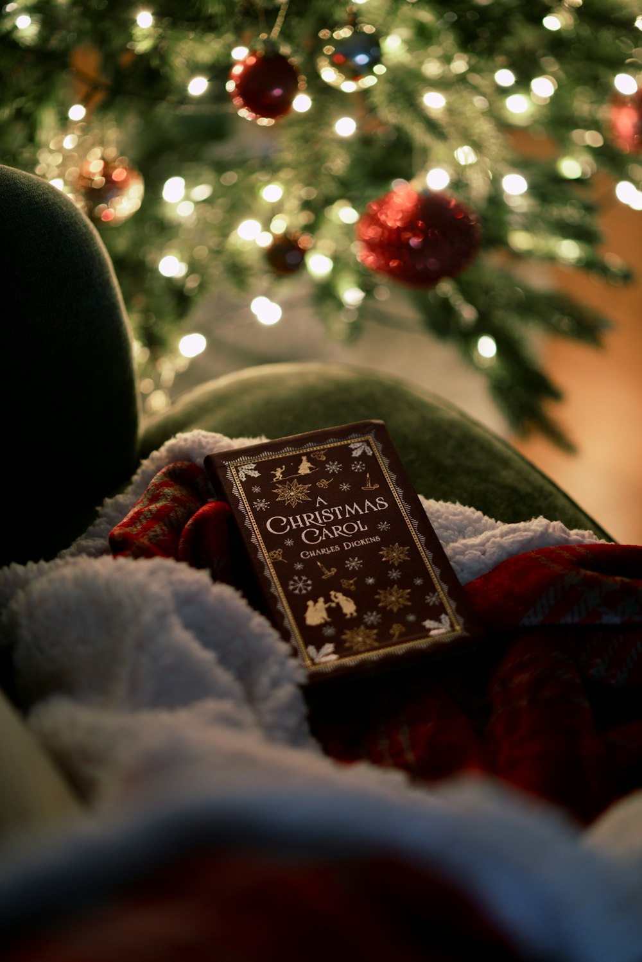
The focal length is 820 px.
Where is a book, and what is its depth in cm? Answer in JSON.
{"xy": [343, 550], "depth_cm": 47.6}
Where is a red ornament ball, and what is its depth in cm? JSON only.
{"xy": [417, 236], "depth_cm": 66.8}
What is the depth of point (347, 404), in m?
0.632
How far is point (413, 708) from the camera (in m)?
0.439
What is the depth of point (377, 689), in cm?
44.9
